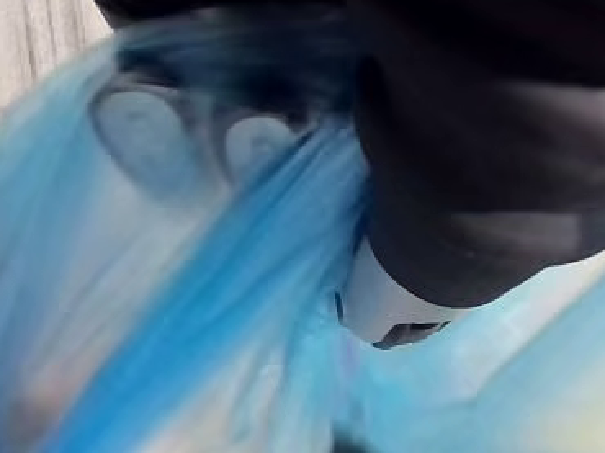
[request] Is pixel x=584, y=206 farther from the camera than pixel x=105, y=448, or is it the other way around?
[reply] Pixel x=105, y=448.
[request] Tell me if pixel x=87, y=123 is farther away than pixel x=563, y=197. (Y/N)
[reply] Y.
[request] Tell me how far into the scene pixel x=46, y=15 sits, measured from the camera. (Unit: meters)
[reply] About 0.624 m.
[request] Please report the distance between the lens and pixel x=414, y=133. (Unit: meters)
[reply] About 0.073 m.
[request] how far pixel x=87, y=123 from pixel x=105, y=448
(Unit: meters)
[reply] About 0.086 m.
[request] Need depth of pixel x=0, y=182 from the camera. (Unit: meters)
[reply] About 0.143 m.
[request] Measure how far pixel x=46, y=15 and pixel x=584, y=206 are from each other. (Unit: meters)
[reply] About 0.684 m.
